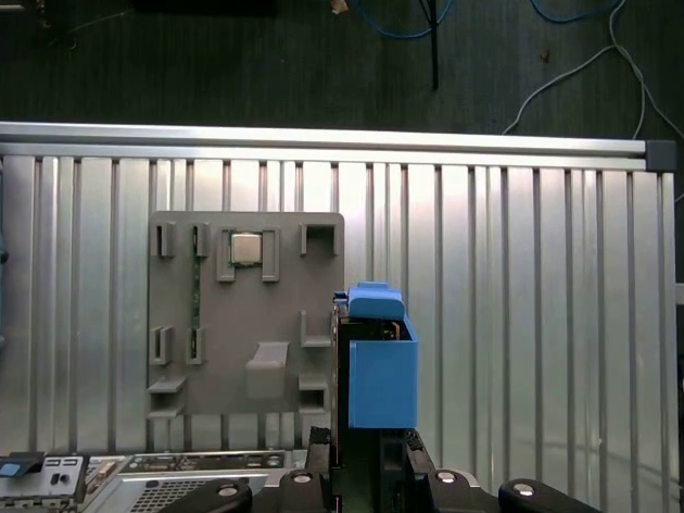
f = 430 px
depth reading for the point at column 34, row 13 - 114 cm
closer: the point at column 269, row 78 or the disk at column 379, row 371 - the disk at column 379, row 371
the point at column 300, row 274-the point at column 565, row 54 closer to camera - the point at column 300, row 274
